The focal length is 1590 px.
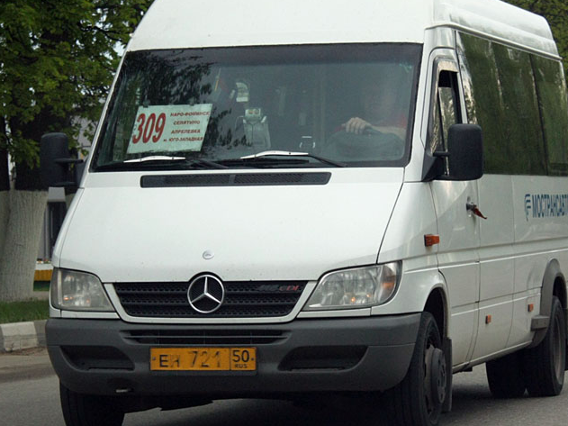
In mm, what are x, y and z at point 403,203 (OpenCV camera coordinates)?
(644, -48, 8556)

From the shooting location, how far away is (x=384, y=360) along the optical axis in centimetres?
825

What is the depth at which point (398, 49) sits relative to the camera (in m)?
9.32

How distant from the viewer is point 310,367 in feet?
27.2

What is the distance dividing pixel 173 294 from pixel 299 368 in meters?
0.76

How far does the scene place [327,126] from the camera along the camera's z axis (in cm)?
899

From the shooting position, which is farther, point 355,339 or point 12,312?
point 12,312

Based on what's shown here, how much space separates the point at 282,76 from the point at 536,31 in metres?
3.84

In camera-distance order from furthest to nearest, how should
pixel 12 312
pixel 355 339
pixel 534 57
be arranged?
pixel 12 312
pixel 534 57
pixel 355 339

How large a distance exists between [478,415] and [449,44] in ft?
8.03

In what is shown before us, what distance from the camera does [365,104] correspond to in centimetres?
908

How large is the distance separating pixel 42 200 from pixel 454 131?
51.4 ft

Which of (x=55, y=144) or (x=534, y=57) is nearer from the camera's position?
(x=55, y=144)

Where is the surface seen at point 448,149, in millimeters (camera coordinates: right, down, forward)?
(921, -352, 8879)

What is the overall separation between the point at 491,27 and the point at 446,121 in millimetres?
1657

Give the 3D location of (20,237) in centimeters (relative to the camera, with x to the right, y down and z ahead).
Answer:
(-391, 36, 2364)

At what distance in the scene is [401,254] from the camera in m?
8.37

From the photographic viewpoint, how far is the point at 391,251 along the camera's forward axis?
8314 mm

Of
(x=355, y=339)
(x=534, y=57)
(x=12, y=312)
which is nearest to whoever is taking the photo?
(x=355, y=339)

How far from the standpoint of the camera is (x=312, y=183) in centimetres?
869

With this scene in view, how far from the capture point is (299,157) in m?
8.89

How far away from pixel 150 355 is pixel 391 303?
1.28 meters

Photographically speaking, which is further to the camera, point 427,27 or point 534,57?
point 534,57
